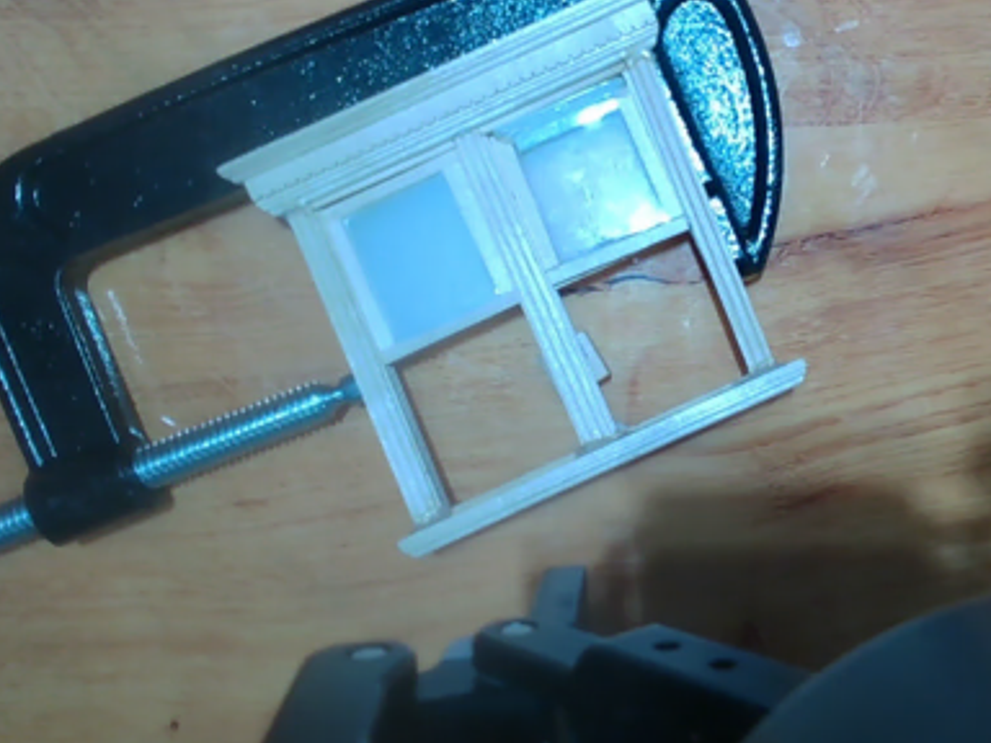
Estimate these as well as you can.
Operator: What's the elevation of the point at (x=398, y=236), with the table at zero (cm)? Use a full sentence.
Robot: Measured up from the table, the point at (x=398, y=236) is at 1.9 cm.
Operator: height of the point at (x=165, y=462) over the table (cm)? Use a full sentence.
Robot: The point at (x=165, y=462) is 1.8 cm above the table.
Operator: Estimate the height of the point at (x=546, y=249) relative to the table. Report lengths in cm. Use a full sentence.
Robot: The point at (x=546, y=249) is 2.0 cm above the table.
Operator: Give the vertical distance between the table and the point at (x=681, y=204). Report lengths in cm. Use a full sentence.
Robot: Measured up from the table, the point at (x=681, y=204) is at 2.6 cm.
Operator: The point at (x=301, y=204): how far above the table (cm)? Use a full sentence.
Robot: Measured up from the table, the point at (x=301, y=204) is at 2.4 cm.
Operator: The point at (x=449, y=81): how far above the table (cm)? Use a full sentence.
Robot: Measured up from the table, the point at (x=449, y=81) is at 3.1 cm.
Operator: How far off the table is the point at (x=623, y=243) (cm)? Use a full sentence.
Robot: Measured up from the table, the point at (x=623, y=243) is at 2.4 cm.
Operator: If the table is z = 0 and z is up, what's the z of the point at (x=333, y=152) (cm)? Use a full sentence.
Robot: Relative to the table, the height of the point at (x=333, y=152) is 2.9 cm.
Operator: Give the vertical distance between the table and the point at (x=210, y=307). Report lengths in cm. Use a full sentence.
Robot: The point at (x=210, y=307) is 0.0 cm above the table.
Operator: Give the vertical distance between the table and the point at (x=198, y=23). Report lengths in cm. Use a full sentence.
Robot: The point at (x=198, y=23) is 0.0 cm above the table.
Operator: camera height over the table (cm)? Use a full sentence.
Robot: The lens's height over the table is 42.7 cm.
